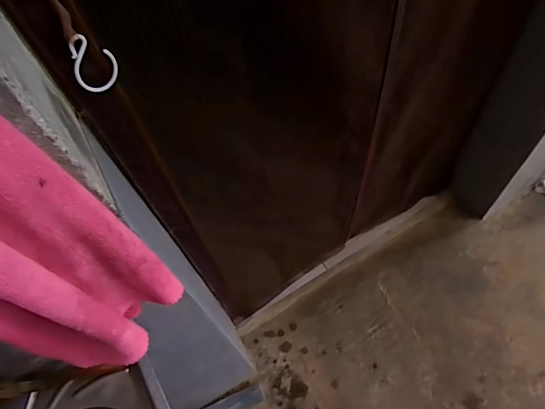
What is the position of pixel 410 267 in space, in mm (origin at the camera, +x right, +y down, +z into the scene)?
(504, 230, 1404)

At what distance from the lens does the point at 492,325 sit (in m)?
1.268

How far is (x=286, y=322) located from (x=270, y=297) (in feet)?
0.335

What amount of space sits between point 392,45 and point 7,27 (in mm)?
538

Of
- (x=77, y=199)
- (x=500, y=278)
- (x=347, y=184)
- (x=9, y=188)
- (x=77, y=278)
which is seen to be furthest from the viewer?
(x=500, y=278)

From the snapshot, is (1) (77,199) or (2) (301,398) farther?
(2) (301,398)

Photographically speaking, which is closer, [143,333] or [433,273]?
[143,333]

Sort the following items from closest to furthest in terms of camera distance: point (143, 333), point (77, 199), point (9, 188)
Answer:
point (9, 188) < point (77, 199) < point (143, 333)

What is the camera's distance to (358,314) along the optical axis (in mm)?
1301

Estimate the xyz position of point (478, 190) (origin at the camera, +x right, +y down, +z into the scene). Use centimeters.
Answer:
(69.6, -4.6, 130.0)

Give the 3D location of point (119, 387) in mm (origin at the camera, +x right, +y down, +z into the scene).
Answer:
(-189, 226, 475)

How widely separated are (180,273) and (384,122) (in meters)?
0.532

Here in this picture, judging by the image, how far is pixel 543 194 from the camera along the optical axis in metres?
1.499

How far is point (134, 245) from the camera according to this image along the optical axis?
0.275m

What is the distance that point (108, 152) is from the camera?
519 millimetres

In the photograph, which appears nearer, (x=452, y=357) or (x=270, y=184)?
(x=270, y=184)

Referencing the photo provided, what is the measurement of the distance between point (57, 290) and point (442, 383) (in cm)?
128.4

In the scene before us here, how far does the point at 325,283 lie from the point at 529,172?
0.876 metres

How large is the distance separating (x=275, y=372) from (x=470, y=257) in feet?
2.619

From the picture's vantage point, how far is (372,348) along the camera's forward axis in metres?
1.243

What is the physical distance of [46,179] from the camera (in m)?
0.198

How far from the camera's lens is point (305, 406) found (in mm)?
1180

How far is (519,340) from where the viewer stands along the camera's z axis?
4.036 ft
